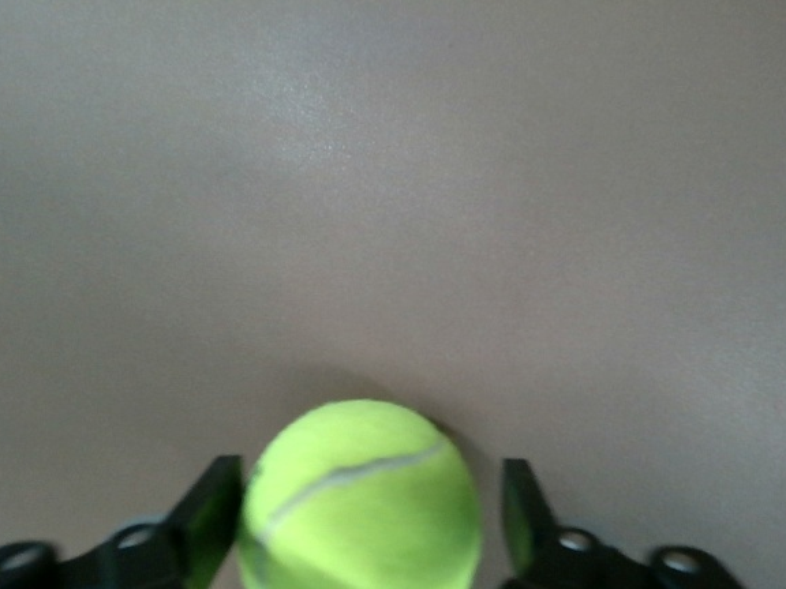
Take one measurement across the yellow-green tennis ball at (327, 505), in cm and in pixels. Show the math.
True size: about 6.4 cm
Opposite edges: (243, 505), (478, 505)
Size in pixels = 478 - 243 = 235 px
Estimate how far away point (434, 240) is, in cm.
18.1
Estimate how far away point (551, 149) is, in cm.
17.7
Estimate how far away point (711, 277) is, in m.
0.17
